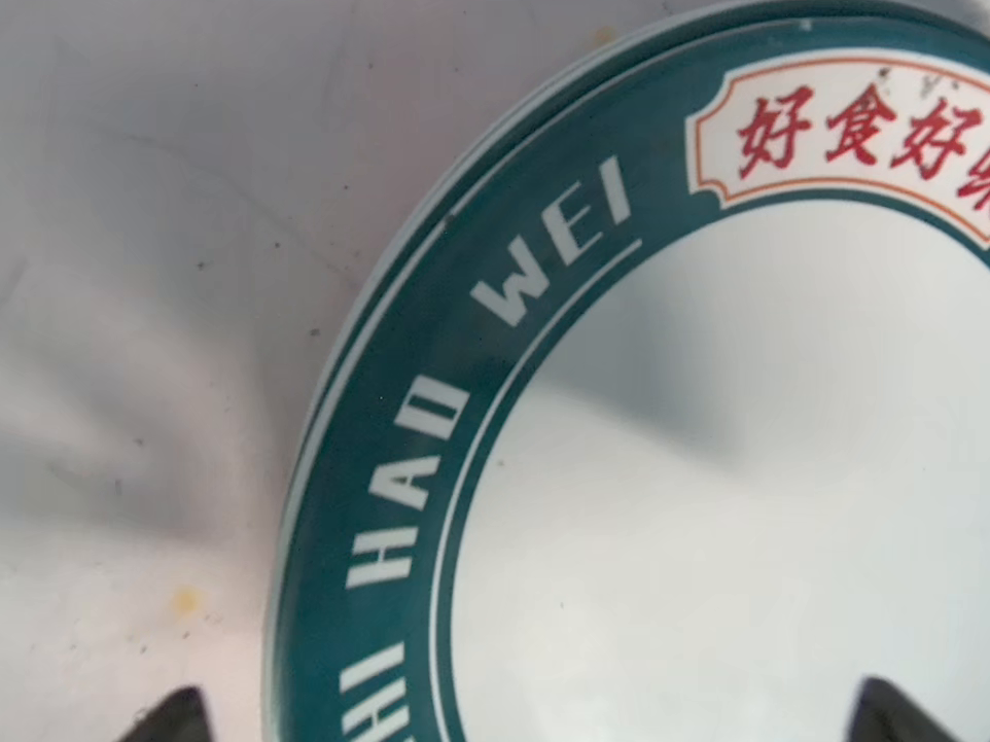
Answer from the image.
For alignment with the frontmost plate at (761,425), what lateral step should the arm take?
Answer:
Right 47 mm.
What distance separates the frontmost plate at (761,425) from the camera?
Answer:
135 mm.
how far up or down should you move the gripper, in its own frame, to line up on the frontmost plate at (761,425)?
Answer:
Up 9 mm.
